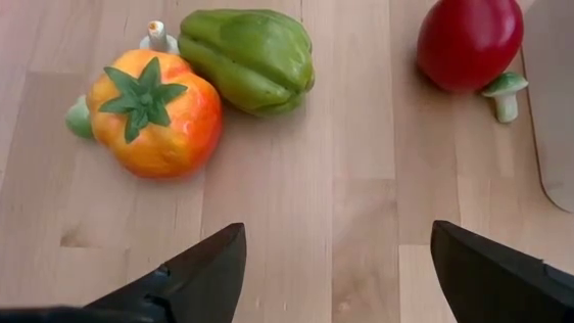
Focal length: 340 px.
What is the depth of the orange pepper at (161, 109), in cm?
19.8
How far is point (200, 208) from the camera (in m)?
0.24
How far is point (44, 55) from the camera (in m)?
0.26
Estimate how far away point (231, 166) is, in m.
0.25
